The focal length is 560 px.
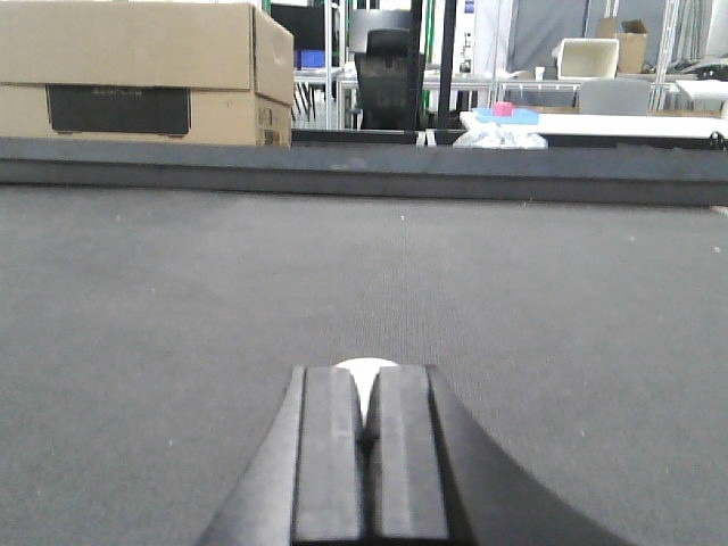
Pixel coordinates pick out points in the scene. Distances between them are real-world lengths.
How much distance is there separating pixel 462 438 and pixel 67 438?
33.1cm

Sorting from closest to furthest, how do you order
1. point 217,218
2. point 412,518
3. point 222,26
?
point 412,518 → point 217,218 → point 222,26

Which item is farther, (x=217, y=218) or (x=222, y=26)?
(x=222, y=26)

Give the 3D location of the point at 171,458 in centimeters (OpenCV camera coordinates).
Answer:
(-11.1, 11.8, 32.7)

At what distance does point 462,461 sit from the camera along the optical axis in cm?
8.5

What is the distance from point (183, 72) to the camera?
2.969ft

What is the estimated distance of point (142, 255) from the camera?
664mm

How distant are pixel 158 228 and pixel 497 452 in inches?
29.20

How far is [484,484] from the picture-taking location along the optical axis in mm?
79

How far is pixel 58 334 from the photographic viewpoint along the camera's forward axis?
47.6 cm

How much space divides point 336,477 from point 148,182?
978mm

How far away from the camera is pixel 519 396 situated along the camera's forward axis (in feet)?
1.303

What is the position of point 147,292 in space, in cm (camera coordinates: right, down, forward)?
(-21.5, 3.8, 56.2)

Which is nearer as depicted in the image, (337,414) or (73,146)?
(337,414)

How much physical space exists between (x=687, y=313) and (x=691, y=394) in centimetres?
15.1

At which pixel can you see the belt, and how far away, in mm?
(206, 286), 579 mm

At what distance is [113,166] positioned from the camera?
3.176 ft

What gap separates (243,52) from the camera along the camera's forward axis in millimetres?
891
